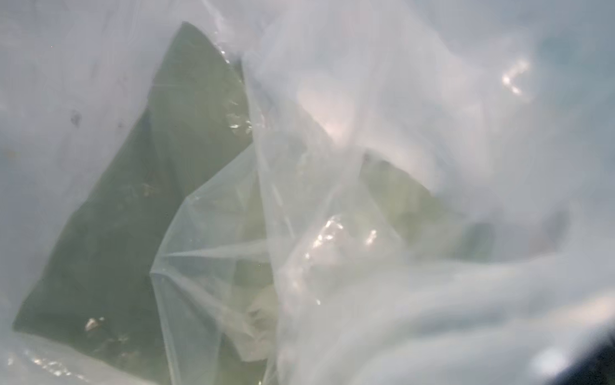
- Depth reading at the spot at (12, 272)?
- 14 cm
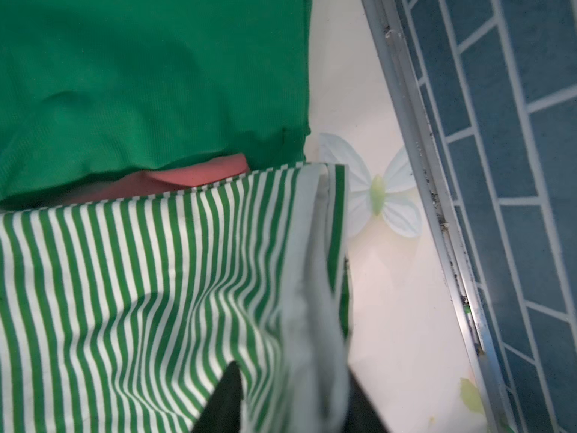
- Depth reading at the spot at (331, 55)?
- 22 cm
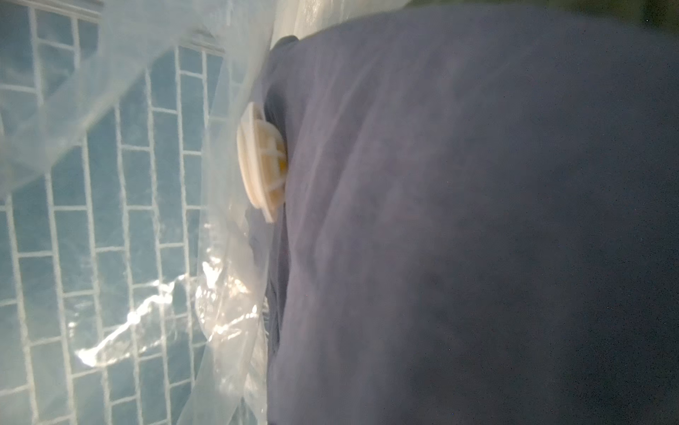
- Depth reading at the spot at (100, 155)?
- 37 cm
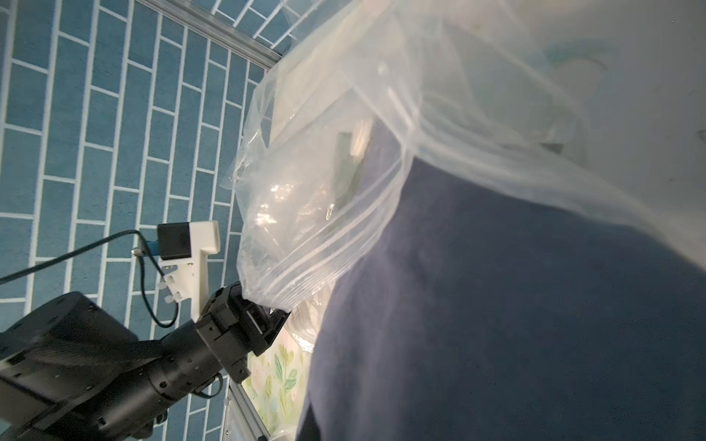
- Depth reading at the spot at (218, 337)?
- 21 cm
